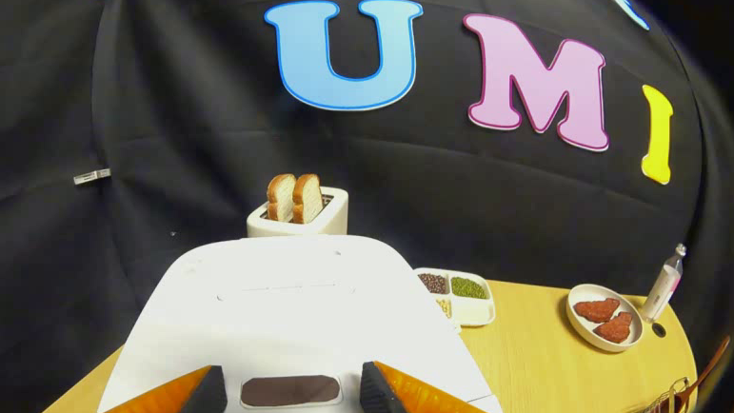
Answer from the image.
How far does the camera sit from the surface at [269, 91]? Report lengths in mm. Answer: Roughly 584 millimeters.
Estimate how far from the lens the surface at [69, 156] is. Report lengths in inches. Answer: Roughly 19.0 inches.
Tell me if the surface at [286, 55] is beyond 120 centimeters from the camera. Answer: No.
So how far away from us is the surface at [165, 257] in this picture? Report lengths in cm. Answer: Roughly 71.5 centimeters.
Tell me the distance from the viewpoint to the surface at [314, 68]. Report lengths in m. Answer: Roughly 0.559 meters.
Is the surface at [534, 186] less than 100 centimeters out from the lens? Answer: Yes.
